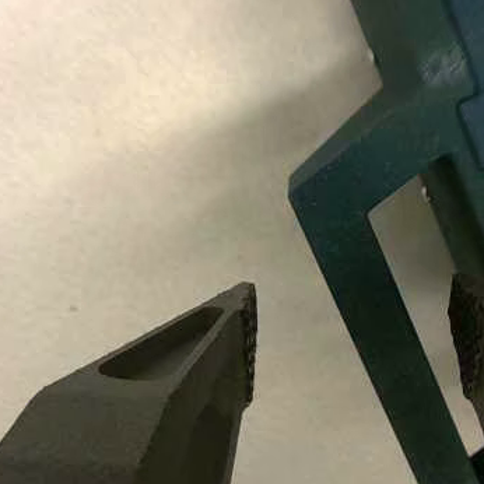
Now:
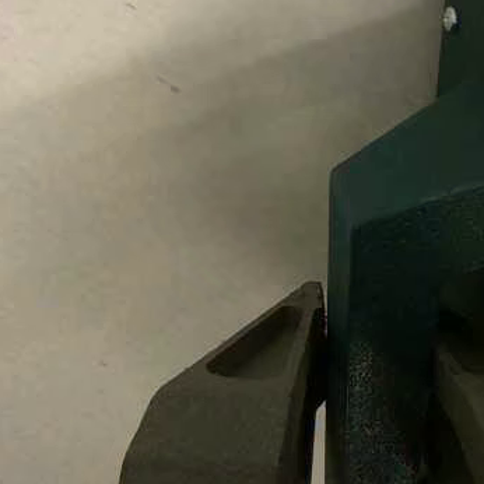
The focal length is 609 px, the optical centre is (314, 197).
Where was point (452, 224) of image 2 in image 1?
moved
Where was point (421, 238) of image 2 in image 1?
moved
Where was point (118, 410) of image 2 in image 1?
out of view
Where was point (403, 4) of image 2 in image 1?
out of view
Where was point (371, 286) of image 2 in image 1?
on the gripper
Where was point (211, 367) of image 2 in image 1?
on the gripper
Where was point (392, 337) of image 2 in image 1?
on the gripper
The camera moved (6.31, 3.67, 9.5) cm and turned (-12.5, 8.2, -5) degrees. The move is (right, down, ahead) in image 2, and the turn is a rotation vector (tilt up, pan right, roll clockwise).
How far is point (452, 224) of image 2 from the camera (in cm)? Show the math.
Same point in image 1: it moved, so can't triangulate
Depth by eye ≈ 8.1 cm
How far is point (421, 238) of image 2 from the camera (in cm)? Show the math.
Same point in image 1: it moved, so can't triangulate
Depth by eye ≈ 8.2 cm
